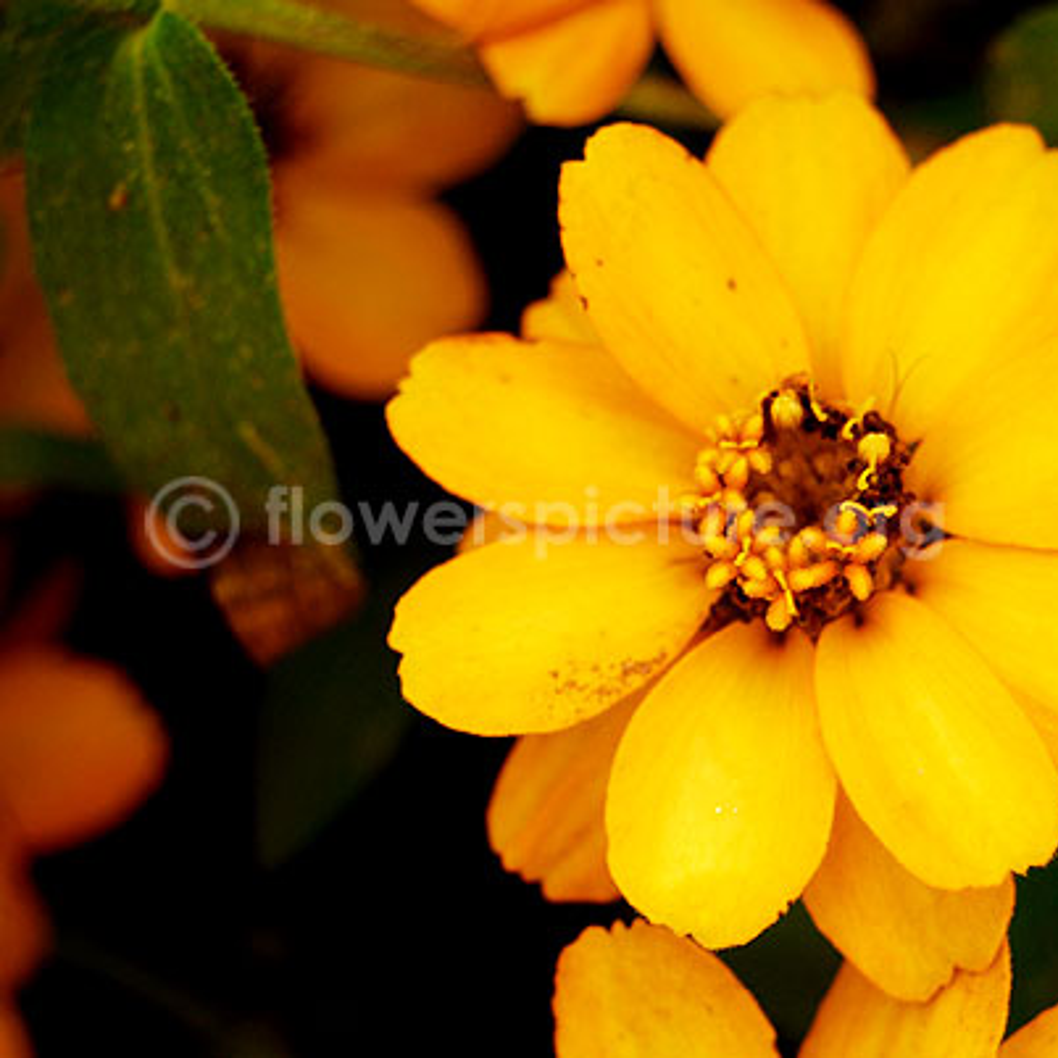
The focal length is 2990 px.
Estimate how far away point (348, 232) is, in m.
0.173
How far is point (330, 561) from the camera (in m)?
0.164
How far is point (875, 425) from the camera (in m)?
0.147
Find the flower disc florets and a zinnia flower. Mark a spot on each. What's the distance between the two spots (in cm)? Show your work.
Flower disc florets: at (804, 511), depth ≈ 15.0 cm
Zinnia flower: at (825, 538), depth ≈ 14.5 cm
Difference across the image ≈ 0.2 cm
Depth difference = 15.0 − 14.5 = 0.5 cm
Total distance = √(difference across the image² + depth difference²) = √(0.2² + 0.5²) = 0.5 cm
